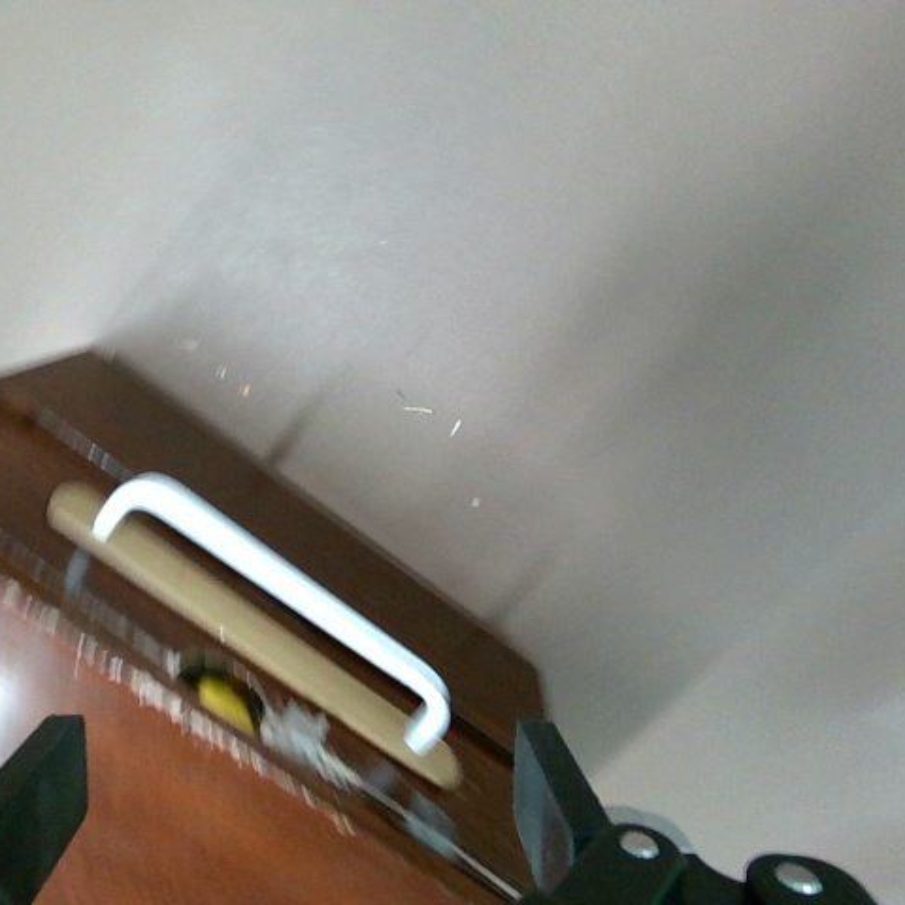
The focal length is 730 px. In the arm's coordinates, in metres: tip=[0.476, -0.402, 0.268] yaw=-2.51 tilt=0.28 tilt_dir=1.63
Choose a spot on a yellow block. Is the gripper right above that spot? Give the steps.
Yellow block: pixel (225, 700)
Going straight down, the gripper lands at: (404, 415)
Error right in the image ≈ -0.049 m
Error up in the image ≈ -0.056 m
Image right, in the arm's axes = (cos(yaw), sin(yaw)) = (cos(-2.51), sin(-2.51)) = (-0.807, -0.590)
Image up, in the arm's axes = (-sin(yaw), cos(yaw)) = (0.590, -0.807)
Move = error right × image right + error up × image up = -0.049 × (-0.807, -0.590) + (-0.056) × (0.590, -0.807) = (0.007, 0.074) m
Goal = tip + move = (0.476, -0.402) + (0.007, 0.074) = (0.483, -0.328) m
Length of the move = √(0.007² + 0.074²) = 0.074 m
Lined up (within 0.02 m)? 0.074 ≥ 0.02, so no
